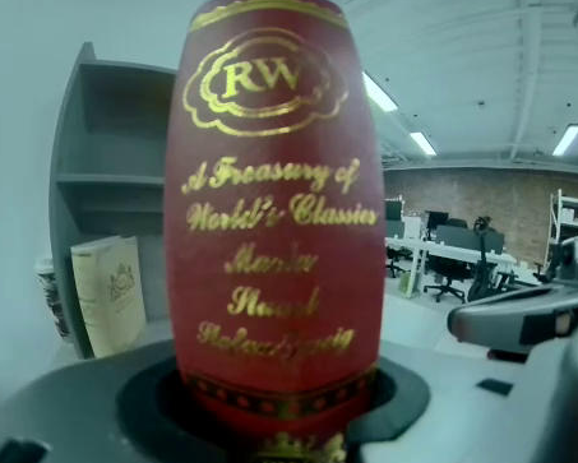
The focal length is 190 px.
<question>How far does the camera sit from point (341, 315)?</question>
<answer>0.060 meters.</answer>
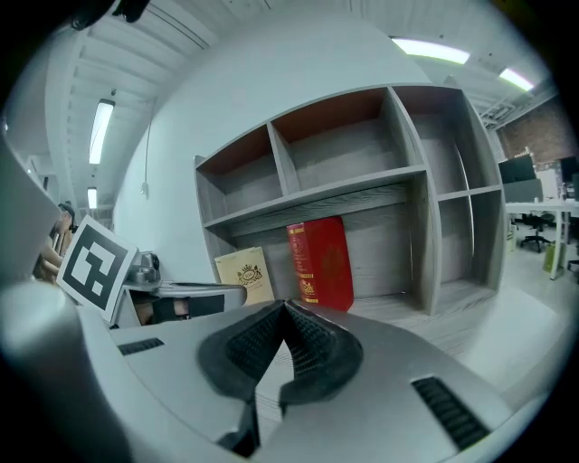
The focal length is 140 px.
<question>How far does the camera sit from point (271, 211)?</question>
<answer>0.395 meters.</answer>
